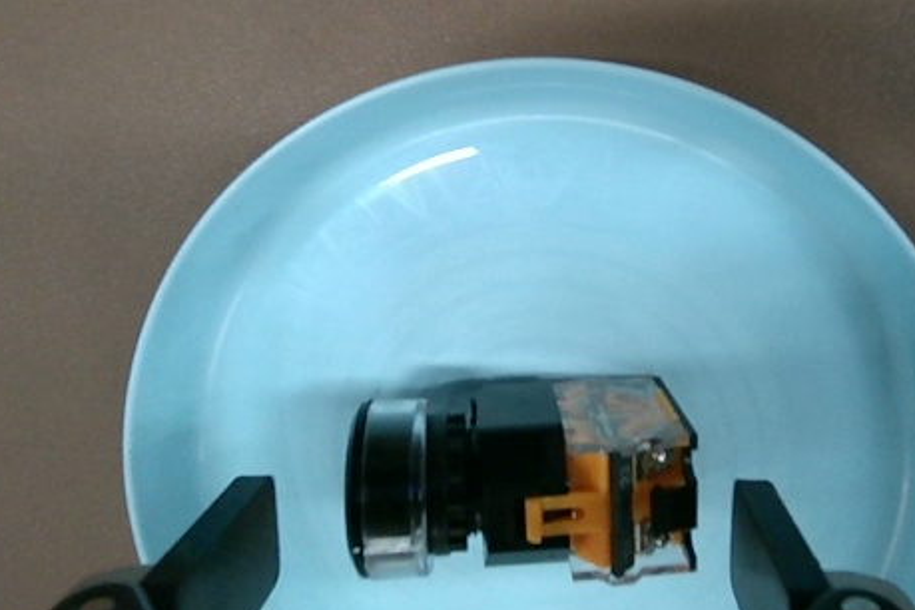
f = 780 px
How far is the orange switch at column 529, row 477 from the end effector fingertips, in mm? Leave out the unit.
25
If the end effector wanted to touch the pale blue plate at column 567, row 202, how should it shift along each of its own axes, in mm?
right 13; up 68; forward 7
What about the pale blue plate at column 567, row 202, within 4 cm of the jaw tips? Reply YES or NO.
NO
